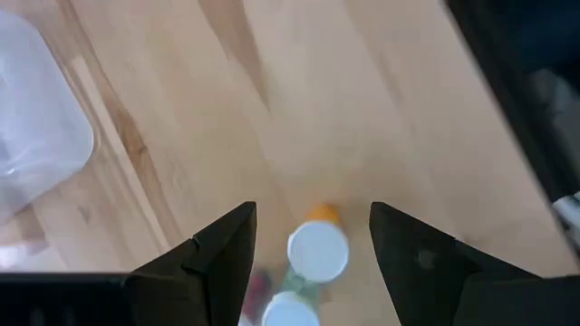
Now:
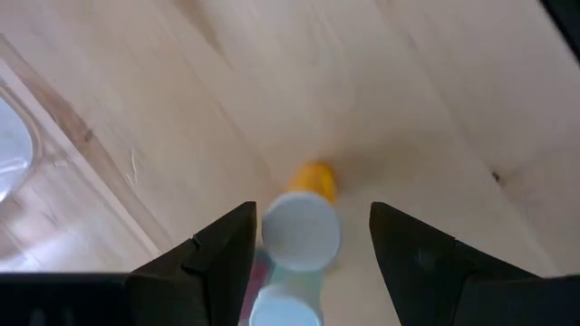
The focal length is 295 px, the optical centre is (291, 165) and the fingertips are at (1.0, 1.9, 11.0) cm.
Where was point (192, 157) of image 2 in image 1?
[226, 182]
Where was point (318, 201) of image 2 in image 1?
[330, 228]
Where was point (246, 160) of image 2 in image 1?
[271, 192]
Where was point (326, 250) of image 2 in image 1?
[335, 265]
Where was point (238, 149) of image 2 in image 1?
[267, 182]
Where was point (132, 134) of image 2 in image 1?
[180, 155]
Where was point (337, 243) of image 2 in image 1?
[344, 263]
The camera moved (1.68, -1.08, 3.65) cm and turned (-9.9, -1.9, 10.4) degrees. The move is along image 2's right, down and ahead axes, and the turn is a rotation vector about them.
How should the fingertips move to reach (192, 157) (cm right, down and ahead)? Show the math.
Match in image 1: (226, 182)
Lens distortion: small
With the camera's turn undone = (226, 182) rotated by (9.9, 1.9, -10.4) degrees = (236, 142)
Shift in x = 236 - 192 = 44 px
Pixels from centre = 236 - 291 = -55 px
Depth = (focal length · move right - pixels from centre · move ahead) / shift = (295 · 1.68 - (-55) · 3.65) / 44 = (495.6 - (-200.75)) / 44 = 696.35 / 44 = 15.8 cm
Right of the camera = (x - centre x) · depth / focal length = (192 - 291) · 15.8 / 295 = -5.3 cm
Down from the camera = (y - centre y) · depth / focal length = (157 - 165) · 15.8 / 295 = -0.4 cm
From the fingertips = (right, down, depth) - fingertips = (-5.3, -0.4, 15.8) - (1.0, 1.9, 11.0) = (-6.3, -2.3, 4.8) cm
Between the fingers? no
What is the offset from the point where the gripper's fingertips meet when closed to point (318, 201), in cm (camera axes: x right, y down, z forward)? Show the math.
Match in image 1: (330, 228)
Lens distortion: small
With the camera's turn undone = (330, 228) rotated by (9.9, 1.9, -10.4) degrees = (345, 168)
Shift in y = 168 - 201 = -33 px
Pixels from centre = 168 - 165 = 3 px
Depth = (focal length · move down - pixels from centre · move ahead) / shift = (295 · (-1.08) - 3 · 3.65) / (-33) = (-318.6 - 10.95) / (-33) = -329.55 / (-33) = 10.0 cm
Right of the camera = (x - centre x) · depth / focal length = (318 - 291) · 10.0 / 295 = 0.9 cm
Down from the camera = (y - centre y) · depth / focal length = (201 - 165) · 10.0 / 295 = 1.2 cm
From the fingertips = (right, down, depth) - fingertips = (0.9, 1.2, 10.0) - (1.0, 1.9, 11.0) = (-0.1, -0.7, -1.0) cm
Between the fingers? yes
